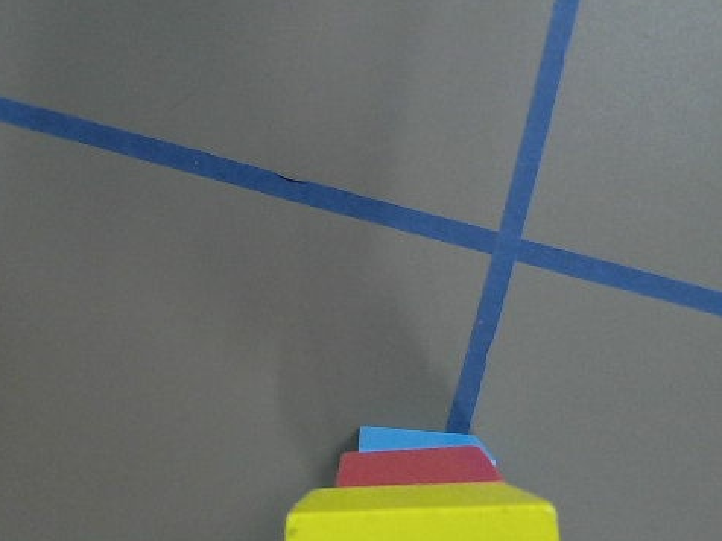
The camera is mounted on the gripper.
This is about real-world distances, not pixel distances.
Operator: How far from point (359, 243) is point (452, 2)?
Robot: The Euclidean distance from point (452, 2) to point (359, 243) measures 11 centimeters.
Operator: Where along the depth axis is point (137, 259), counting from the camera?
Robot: The estimated depth of point (137, 259) from the camera is 30 centimeters.
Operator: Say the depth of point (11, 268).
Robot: The camera is separated from point (11, 268) by 30 centimeters.
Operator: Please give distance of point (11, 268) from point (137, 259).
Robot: In the real scene, point (11, 268) and point (137, 259) are separated by 5 centimeters, point to point.
